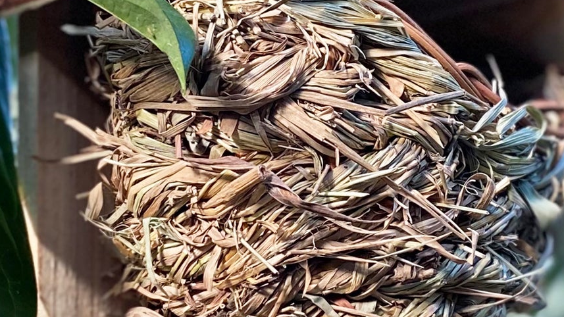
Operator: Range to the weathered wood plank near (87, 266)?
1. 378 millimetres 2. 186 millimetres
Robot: 1
